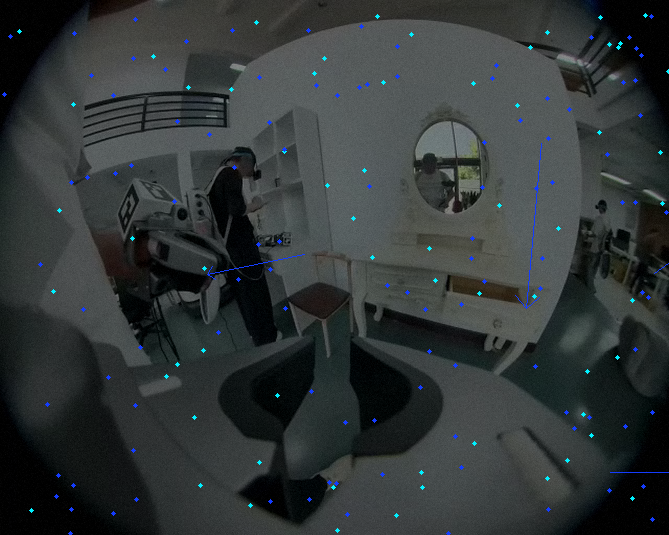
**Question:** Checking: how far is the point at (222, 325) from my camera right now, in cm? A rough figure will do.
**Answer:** about 152 centimeters

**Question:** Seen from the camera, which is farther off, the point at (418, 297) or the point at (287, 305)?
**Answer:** the point at (287, 305)

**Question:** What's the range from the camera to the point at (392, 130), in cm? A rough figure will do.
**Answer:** about 85 centimeters

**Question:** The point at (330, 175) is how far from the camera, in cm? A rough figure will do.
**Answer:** about 131 centimeters

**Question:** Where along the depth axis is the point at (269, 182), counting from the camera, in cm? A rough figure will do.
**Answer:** about 161 centimeters

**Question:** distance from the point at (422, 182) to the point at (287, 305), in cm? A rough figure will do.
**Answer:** about 178 centimeters

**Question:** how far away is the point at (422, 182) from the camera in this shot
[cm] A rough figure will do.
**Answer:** about 89 centimeters

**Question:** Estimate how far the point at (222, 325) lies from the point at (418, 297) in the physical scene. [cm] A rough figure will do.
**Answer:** about 196 centimeters

